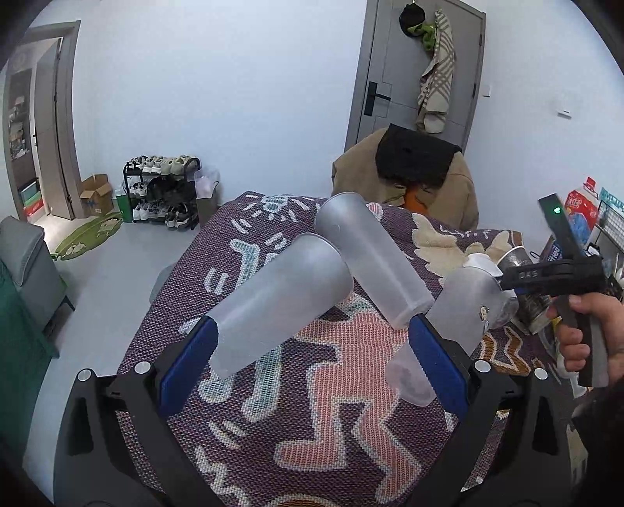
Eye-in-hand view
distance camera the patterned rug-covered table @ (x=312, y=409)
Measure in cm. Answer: 17.4
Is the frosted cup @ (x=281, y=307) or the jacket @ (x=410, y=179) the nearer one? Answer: frosted cup
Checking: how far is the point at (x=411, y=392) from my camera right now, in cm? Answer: 17.0
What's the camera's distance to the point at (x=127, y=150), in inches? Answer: 57.5
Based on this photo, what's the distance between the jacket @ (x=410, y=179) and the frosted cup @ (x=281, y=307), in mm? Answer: 806
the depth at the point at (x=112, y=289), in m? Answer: 1.079
